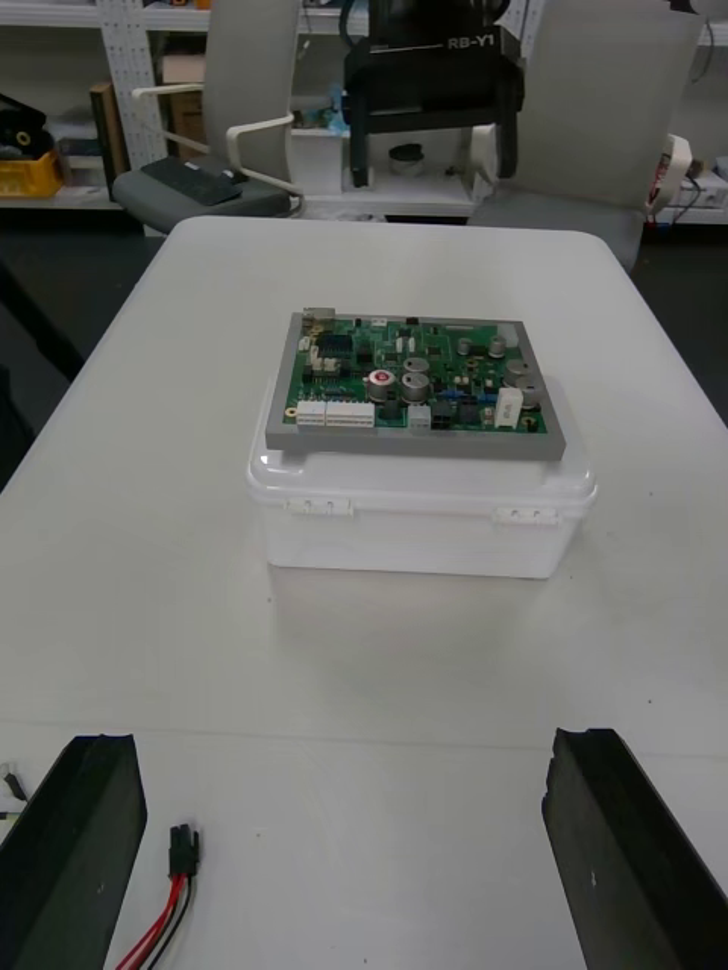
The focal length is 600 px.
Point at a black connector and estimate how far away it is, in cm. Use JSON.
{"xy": [182, 846], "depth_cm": 33.0}
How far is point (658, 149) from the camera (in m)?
1.672
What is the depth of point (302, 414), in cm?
39.2
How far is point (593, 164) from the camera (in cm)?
172.5
